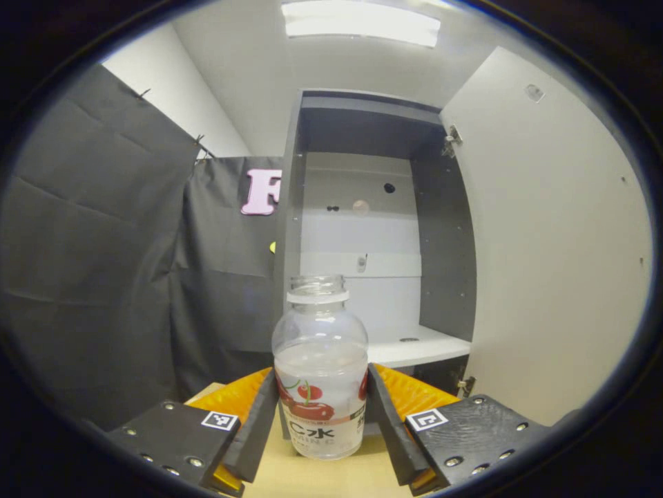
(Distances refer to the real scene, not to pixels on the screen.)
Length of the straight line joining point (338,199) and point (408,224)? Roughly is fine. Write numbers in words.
Twenty-four centimetres
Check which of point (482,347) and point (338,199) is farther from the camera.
Point (338,199)
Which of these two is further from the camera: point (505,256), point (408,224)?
Point (408,224)
